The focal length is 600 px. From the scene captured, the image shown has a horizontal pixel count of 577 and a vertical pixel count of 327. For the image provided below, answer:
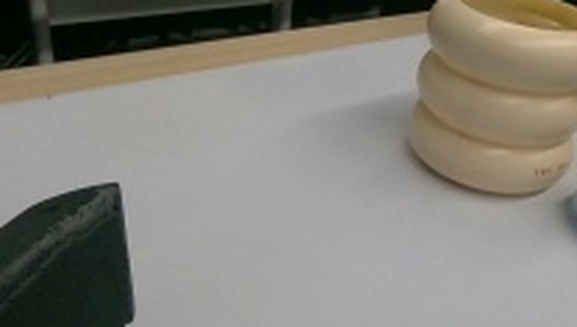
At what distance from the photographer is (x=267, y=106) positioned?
1.370ft

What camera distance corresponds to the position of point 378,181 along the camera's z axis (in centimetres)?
34.7

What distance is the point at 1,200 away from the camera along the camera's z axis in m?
0.31

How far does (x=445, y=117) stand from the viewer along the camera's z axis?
333 millimetres

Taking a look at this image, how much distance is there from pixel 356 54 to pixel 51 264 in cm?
46.4

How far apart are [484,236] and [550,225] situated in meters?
0.04

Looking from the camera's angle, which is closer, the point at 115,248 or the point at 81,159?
the point at 115,248

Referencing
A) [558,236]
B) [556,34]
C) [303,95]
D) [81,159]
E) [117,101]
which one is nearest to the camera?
[556,34]

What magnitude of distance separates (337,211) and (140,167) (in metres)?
0.11

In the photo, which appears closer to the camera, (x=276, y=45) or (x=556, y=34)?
(x=556, y=34)

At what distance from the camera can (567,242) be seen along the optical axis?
0.31 m

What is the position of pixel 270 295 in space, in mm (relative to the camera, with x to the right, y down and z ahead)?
(-7, 57, 266)

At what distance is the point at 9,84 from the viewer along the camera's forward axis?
0.43 meters

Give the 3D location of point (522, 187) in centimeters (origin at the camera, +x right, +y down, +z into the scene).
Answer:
(13.5, 1.3, 33.1)

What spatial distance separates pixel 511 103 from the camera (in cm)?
30.7

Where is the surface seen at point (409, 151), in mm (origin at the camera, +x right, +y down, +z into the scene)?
(78, -8, 381)

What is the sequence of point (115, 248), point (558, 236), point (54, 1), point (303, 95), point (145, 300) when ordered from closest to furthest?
point (115, 248), point (145, 300), point (558, 236), point (303, 95), point (54, 1)

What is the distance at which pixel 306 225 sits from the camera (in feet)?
1.01

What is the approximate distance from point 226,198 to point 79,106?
0.13 metres

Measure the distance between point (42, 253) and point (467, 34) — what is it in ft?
0.90

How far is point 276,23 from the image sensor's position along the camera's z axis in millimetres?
1996

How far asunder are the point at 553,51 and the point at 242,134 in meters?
0.19

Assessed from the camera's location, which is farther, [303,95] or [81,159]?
[303,95]
